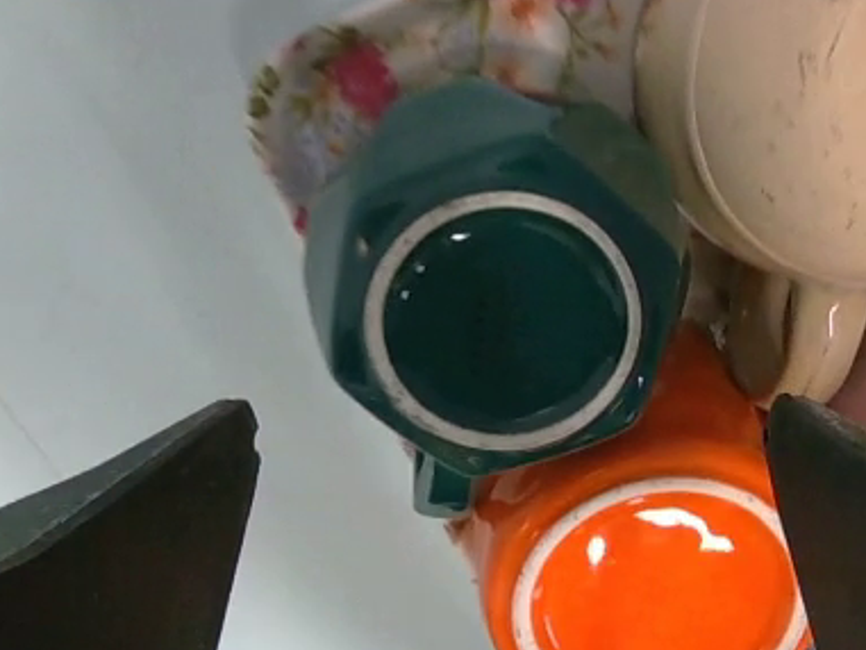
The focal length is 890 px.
To hold on to the orange cup with a single half-width crop, which side should I cut away, left or right?
A) right
B) left
Answer: B) left
If you nudge a selection box from the orange cup to the dark teal faceted mug on this image using arrow keys, do you press right or left?
A) right
B) left
Answer: B) left
Working up from the photo's lower edge, would the orange cup be met sooner than the dark teal faceted mug?
A) yes
B) no
Answer: A) yes
If objects in the photo were listed from top to bottom, which of the dark teal faceted mug or the orange cup would come earlier?
A) the dark teal faceted mug
B) the orange cup
Answer: A) the dark teal faceted mug
